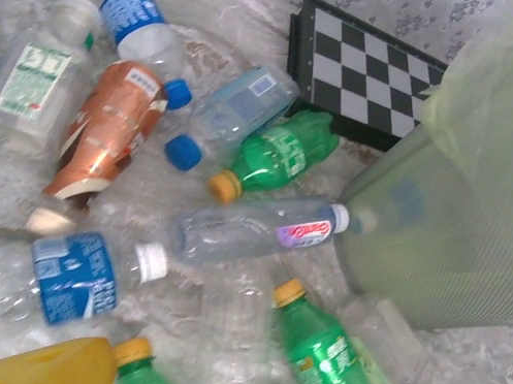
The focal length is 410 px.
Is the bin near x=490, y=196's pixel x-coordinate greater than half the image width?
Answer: Yes
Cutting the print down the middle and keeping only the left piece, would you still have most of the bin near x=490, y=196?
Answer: No
